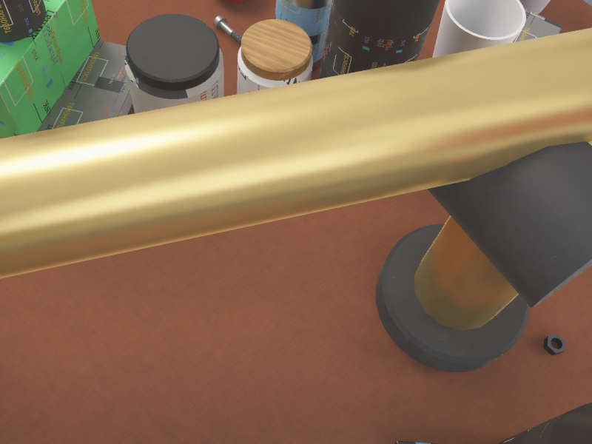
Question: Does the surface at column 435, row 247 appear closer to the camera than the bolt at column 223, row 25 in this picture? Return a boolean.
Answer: true

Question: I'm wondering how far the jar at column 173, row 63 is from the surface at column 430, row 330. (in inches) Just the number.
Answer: 12.6

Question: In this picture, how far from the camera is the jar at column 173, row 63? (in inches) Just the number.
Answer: 21.4

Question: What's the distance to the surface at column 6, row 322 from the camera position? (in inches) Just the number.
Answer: 20.7

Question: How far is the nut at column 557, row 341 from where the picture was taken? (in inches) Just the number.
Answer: 22.1

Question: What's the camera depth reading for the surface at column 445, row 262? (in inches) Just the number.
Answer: 18.4

